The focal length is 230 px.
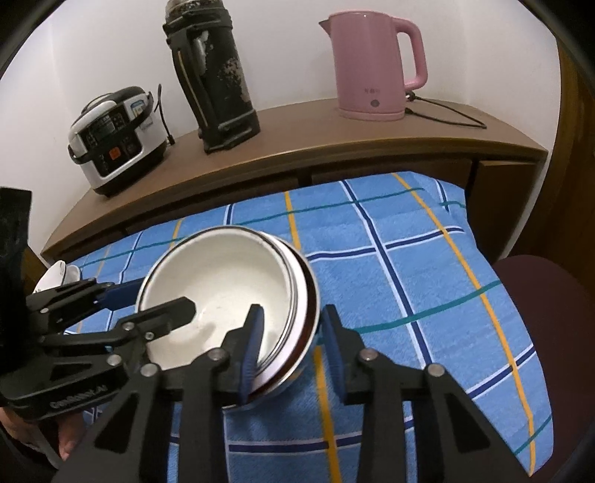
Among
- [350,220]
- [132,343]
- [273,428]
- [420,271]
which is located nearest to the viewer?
[132,343]

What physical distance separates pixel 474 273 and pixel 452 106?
625 millimetres

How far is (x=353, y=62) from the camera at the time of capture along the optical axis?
0.939ft

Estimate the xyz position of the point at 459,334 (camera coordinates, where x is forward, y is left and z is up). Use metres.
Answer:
(0.133, -0.132, -0.063)

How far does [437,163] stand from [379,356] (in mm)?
375

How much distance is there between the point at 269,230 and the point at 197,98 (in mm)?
246

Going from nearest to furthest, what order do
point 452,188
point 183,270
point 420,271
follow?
point 183,270 < point 420,271 < point 452,188

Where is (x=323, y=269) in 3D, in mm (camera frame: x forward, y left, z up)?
(201, -30, -14)

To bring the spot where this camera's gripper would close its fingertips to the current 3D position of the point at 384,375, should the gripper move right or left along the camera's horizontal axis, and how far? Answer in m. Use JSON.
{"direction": "right", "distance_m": 0.030}

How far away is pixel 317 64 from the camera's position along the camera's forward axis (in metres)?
0.471

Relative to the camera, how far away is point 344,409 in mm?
121

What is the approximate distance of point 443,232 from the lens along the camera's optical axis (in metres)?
0.200

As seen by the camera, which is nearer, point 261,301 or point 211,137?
point 261,301

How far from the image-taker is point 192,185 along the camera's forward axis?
0.303m

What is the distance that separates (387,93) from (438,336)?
0.396 metres

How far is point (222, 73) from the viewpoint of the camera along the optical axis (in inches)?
10.45

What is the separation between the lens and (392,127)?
312 millimetres

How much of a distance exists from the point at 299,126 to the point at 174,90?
0.438 m

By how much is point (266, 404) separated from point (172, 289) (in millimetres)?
106

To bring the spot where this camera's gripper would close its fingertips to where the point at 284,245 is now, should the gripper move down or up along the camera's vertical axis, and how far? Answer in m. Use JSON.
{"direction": "up", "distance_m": 0.041}

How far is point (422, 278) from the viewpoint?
0.175 m

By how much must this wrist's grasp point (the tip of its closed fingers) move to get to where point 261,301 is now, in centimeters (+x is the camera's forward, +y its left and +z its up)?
(2.0, 2.0, 0.5)

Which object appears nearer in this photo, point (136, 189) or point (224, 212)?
point (224, 212)

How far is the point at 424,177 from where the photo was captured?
286mm

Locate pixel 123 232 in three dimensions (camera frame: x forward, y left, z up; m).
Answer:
(0.347, 0.315, 0.040)

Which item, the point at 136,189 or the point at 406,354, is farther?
the point at 136,189

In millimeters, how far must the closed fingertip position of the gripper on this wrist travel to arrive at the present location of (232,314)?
49
